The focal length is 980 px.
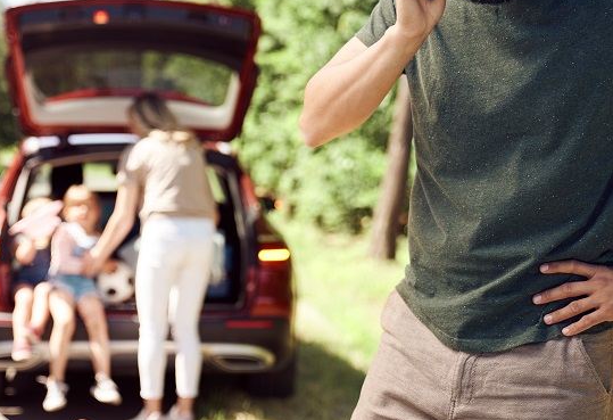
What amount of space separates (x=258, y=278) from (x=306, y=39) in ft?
39.2

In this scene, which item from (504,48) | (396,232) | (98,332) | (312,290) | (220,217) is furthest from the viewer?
(396,232)

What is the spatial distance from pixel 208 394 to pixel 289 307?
111 centimetres

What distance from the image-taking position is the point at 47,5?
589 cm

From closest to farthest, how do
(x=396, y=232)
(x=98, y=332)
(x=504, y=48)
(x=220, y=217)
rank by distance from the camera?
(x=504, y=48), (x=98, y=332), (x=220, y=217), (x=396, y=232)

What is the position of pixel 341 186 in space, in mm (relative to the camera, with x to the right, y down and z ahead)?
(565, -385, 15847)

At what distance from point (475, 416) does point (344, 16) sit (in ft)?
48.8

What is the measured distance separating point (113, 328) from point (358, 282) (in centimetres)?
547

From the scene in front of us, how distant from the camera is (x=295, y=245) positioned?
15415mm

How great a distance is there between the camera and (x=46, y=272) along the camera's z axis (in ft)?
21.6

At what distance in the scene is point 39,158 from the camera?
6.08m

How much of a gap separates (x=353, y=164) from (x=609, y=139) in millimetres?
13886

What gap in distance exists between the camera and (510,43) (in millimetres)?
1842

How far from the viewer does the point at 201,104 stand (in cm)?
659

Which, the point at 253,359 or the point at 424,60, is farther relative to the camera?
the point at 253,359

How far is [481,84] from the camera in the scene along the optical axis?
1872 mm

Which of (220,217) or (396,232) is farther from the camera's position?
(396,232)

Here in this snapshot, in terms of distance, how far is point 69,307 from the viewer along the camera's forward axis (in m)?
5.66

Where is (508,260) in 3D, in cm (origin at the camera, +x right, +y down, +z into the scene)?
(39, 10, 189)

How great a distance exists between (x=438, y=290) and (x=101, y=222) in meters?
5.91

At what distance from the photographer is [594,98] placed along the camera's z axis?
181 centimetres

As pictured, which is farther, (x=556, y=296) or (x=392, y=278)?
(x=392, y=278)

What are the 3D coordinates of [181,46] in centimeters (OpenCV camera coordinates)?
(-84, -110, 659)
